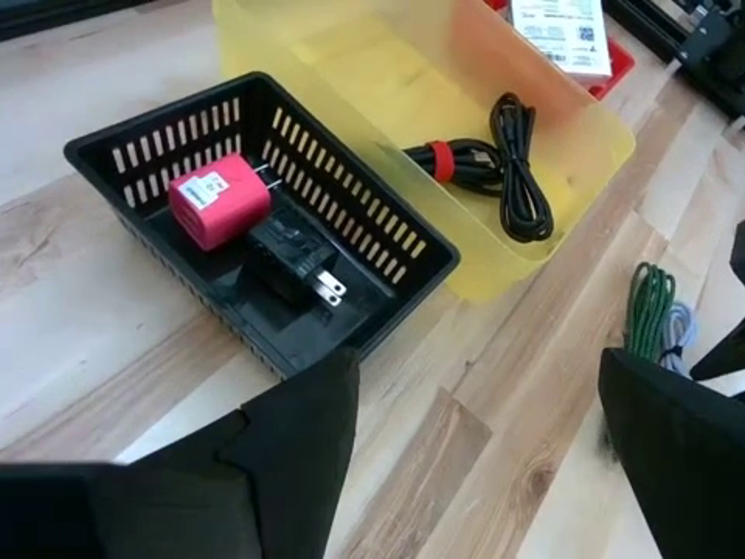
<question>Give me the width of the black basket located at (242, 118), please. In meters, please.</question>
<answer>0.154 m</answer>
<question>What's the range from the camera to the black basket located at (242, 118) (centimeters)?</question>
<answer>28.3 cm</answer>
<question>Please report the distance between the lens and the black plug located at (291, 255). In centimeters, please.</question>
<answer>25.5 cm</answer>
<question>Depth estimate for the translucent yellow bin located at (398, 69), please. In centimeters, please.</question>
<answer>41.1 cm</answer>
